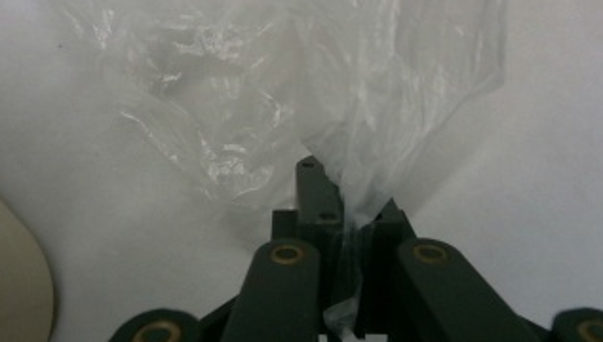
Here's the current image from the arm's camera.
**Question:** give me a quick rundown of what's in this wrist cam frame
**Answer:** A dark gripper comes in from the bottom, with a piece of crumpled clear plastic, likely a bag, between its fingers. The plastic spreads out toward the top of the frame over a plain pale background. Part of a rounded beige object shows at the left edge.

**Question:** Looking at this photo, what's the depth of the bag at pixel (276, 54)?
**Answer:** about 9.5 centimetres

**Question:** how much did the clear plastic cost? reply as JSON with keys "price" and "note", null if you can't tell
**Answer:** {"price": null, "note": "can't tell the price from the photo"}

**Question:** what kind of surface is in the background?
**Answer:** plain, pale grey-white surface

